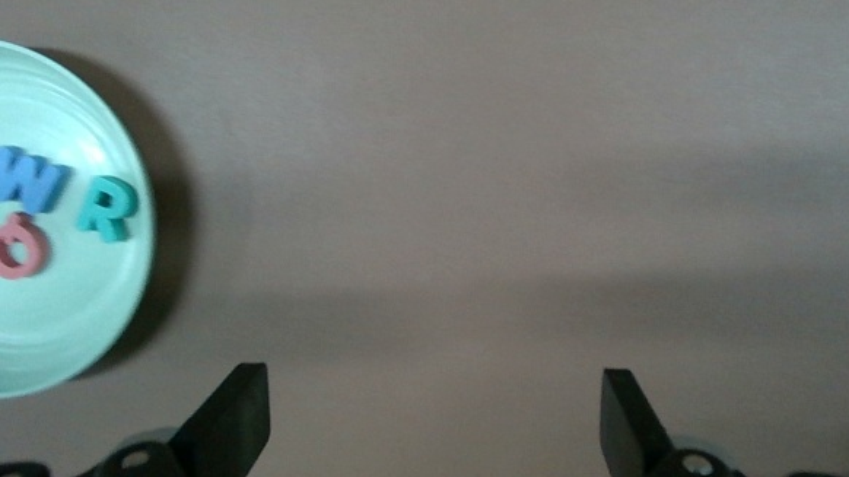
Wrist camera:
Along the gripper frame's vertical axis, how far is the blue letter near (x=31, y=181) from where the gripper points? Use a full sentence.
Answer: Seen from the wrist camera, the blue letter near (x=31, y=181) sits off the gripper axis vertically, at 4.8 centimeters up.
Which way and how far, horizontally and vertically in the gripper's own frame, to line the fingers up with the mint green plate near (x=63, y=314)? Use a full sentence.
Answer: The alignment correction needed for the mint green plate near (x=63, y=314) in the tool frame is 22.8 centimeters left and 3.0 centimeters down.
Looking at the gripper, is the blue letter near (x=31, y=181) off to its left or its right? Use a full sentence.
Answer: From the hand's current position, the blue letter near (x=31, y=181) is to the left.
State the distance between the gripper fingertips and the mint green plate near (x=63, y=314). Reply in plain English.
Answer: Distance from the fingertips to the mint green plate: 28.1 centimeters.
